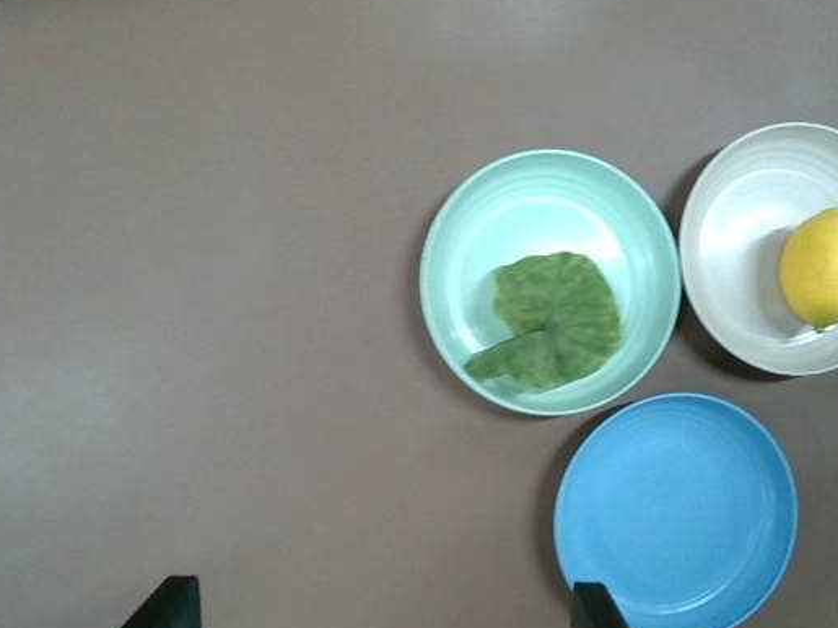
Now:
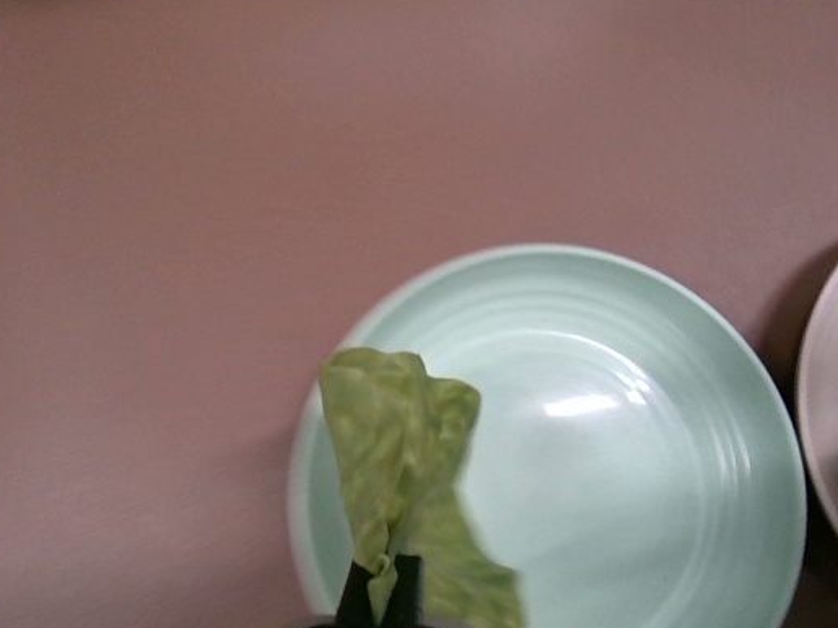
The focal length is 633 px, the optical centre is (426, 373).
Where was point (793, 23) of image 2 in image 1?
[701, 18]
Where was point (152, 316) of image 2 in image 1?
[329, 182]
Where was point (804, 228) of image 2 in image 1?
[694, 146]
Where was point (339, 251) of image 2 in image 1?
[437, 148]
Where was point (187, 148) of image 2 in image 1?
[344, 79]
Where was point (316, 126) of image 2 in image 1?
[422, 68]
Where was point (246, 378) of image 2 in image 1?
[386, 220]
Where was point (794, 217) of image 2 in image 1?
[689, 139]
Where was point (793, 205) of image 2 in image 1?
[689, 132]
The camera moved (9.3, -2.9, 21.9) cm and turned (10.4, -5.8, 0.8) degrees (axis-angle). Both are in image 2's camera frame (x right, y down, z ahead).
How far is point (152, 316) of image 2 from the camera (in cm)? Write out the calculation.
Same point in image 1: (329, 182)
Lens distortion: small
With the camera's turn undone = (329, 182) rotated by (-10.4, 5.8, -0.8) degrees = (395, 304)
Disparity in x = 395 − 152 = 243 px
Pixels from centre = 395 − 426 = -31 px
Depth = (focal length × move right − pixels from centre × move ahead) ÷ disparity = (633 × 9.3 − (-31) × 21.9) ÷ 243 = (5886.9 − (-678.9)) ÷ 243 = 6565.8 ÷ 243 = 27.0 cm
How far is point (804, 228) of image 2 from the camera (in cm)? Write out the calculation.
Same point in image 1: (694, 146)
Lens distortion: small
With the camera's turn undone = (694, 146) rotated by (-10.4, 5.8, -0.8) degrees = (756, 257)
Disparity in x = 756 − 804 = -48 px
Pixels from centre = 756 − 426 = 330 px
Depth = (focal length × move right − pixels from centre × move ahead) ÷ disparity = (633 × 9.3 − 330 × 21.9) ÷ (-48) = (5886.9 − 7227) ÷ (-48) = -1340.1 ÷ (-48) = 27.9 cm
